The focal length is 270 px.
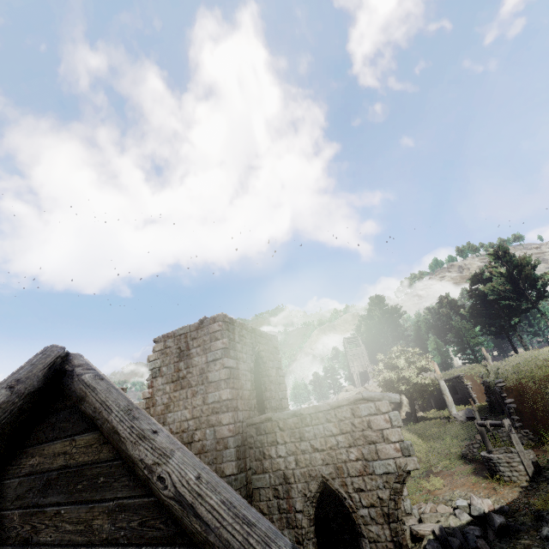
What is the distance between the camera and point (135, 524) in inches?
104

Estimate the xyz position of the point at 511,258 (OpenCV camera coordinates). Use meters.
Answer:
(28.70, -1.92, 33.22)

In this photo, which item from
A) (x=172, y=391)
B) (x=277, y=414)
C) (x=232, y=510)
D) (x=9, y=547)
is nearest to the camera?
(x=232, y=510)

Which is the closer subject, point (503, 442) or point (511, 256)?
point (503, 442)

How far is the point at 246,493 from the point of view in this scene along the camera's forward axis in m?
9.99

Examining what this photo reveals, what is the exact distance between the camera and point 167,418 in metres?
11.9

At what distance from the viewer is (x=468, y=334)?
44531 mm

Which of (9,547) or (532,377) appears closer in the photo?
(9,547)

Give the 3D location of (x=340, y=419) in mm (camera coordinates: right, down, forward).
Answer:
(2420, 5262, 9992)

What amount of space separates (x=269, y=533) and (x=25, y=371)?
11.2 ft

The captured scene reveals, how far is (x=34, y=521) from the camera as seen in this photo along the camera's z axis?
3.36m

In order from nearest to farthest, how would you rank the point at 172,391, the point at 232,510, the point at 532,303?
the point at 232,510 → the point at 172,391 → the point at 532,303

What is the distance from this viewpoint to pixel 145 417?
10.1 feet

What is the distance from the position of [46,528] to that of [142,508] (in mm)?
1669

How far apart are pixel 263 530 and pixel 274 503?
1010 centimetres

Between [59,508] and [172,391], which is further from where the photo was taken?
[172,391]

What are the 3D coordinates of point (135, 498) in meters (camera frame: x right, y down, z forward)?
(-1.39, 2.24, 2.74)

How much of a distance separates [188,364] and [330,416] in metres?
6.55

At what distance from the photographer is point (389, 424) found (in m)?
9.27

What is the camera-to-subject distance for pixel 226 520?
2.13m

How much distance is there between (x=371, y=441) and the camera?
30.6ft

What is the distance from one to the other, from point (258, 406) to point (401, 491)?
8972 millimetres

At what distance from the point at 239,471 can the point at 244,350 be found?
4.86 m
